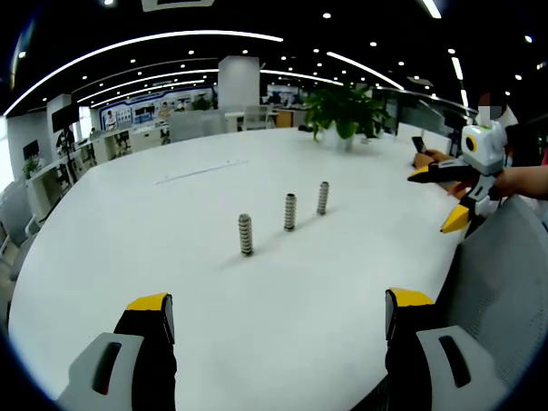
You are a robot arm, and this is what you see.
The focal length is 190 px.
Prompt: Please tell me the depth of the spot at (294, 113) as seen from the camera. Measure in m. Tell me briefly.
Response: That's 4.680 m.

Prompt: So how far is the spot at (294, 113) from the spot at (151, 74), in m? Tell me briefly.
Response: Close to 5.172 m.

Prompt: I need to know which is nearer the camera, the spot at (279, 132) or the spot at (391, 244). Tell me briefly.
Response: Going with the spot at (391, 244).

